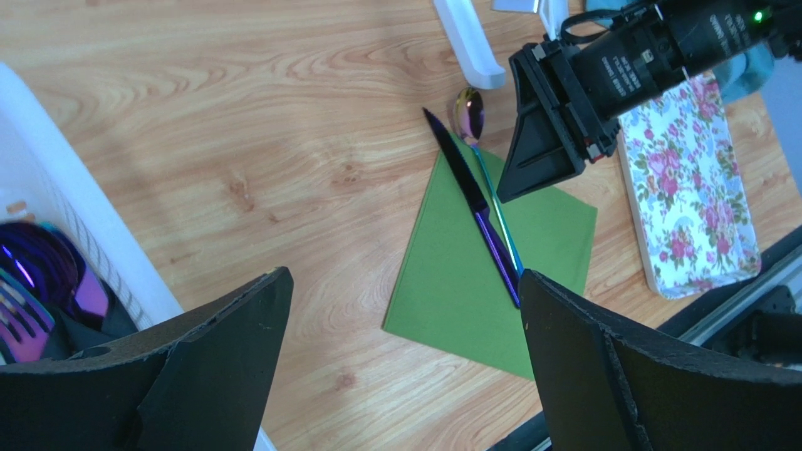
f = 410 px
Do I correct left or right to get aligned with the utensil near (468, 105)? right
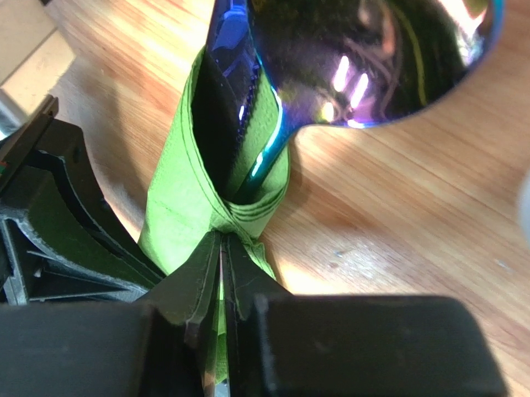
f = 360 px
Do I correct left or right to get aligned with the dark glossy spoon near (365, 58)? right
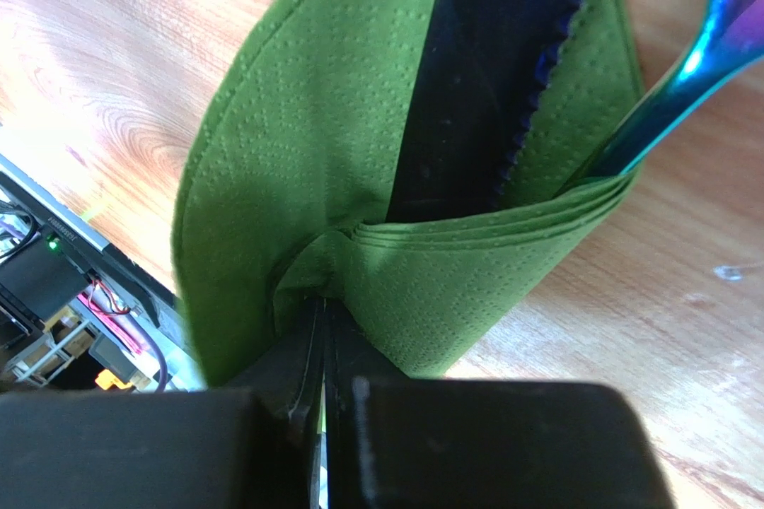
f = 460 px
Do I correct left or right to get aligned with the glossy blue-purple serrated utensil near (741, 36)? right
